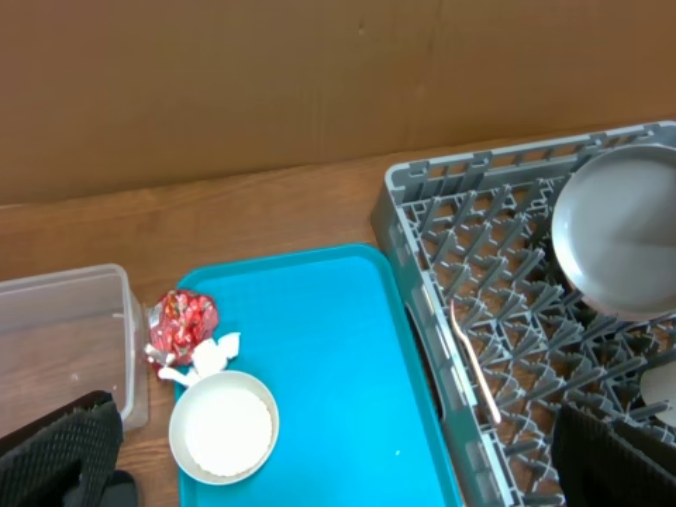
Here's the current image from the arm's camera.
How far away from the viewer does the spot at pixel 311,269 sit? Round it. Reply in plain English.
65 cm from the camera.
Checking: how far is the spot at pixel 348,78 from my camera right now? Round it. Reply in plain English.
About 61 cm from the camera.
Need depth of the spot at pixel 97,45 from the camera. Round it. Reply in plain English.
The spot at pixel 97,45 sits about 51 cm away.
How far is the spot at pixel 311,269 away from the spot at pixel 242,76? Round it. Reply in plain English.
Best guess: 27 cm.
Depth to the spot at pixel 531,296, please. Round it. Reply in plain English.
Approximately 65 cm.
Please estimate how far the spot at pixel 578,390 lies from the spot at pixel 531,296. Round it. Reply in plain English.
approx 14 cm
